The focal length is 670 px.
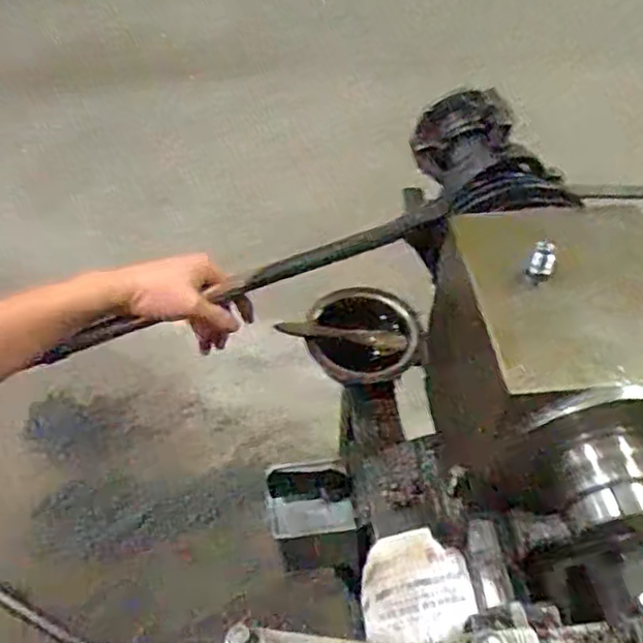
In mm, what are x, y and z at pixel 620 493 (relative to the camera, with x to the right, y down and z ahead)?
(192, 110, 432)

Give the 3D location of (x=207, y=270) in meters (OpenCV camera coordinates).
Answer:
(-0.098, -0.044, 0.580)

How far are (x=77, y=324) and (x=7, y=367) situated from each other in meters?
0.06

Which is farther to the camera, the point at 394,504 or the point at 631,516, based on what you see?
the point at 394,504

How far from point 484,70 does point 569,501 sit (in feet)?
1.37

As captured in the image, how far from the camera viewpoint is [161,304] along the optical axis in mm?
568

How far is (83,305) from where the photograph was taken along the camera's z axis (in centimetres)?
54.0

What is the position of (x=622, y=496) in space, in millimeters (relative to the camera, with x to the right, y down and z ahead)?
(193, 112, 431)

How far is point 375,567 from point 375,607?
0.125 feet

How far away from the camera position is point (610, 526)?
437 mm

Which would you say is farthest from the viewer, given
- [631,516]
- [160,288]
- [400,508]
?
[400,508]

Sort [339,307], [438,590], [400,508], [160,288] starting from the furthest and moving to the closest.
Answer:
1. [339,307]
2. [400,508]
3. [438,590]
4. [160,288]

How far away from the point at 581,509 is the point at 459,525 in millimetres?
152

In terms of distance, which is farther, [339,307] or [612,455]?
[339,307]

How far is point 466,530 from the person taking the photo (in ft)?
1.85

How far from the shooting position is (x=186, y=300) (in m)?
0.57

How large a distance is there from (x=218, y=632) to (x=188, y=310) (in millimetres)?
506

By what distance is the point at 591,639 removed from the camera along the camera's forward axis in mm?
419

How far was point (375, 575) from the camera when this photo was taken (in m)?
0.66

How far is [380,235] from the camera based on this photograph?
2.035ft

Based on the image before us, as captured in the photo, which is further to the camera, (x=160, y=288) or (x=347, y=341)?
(x=347, y=341)

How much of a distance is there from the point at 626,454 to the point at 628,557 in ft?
0.45

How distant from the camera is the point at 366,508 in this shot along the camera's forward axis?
72.9 centimetres
